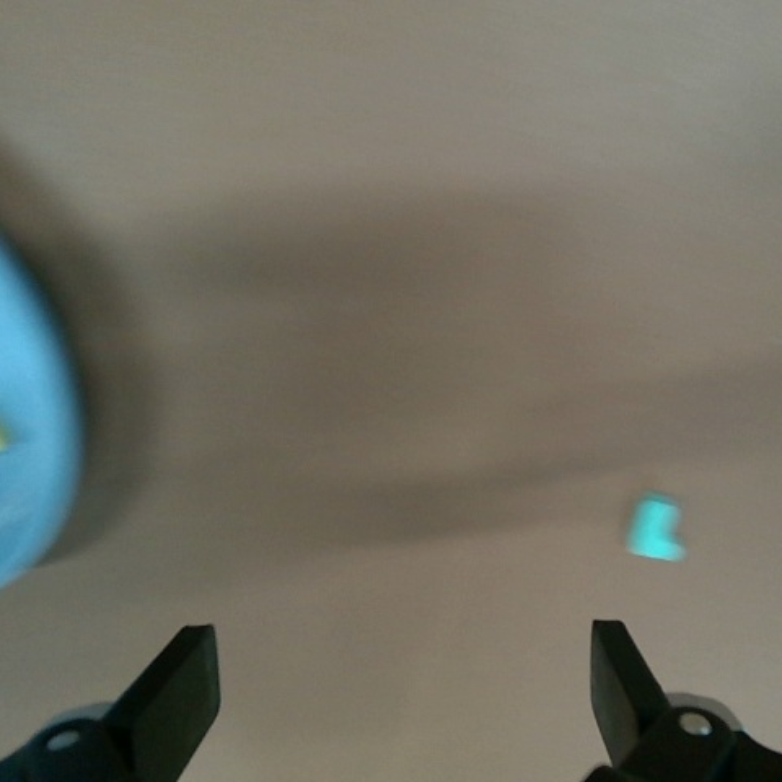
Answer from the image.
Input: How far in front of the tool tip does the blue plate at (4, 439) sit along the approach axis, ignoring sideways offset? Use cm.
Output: 7.5 cm
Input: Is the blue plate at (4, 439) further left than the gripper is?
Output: yes
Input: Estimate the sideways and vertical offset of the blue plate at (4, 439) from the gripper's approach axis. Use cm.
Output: 15.7 cm to the left; 4.0 cm up
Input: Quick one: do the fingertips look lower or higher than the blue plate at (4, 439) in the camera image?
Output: lower
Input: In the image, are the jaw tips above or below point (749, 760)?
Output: above
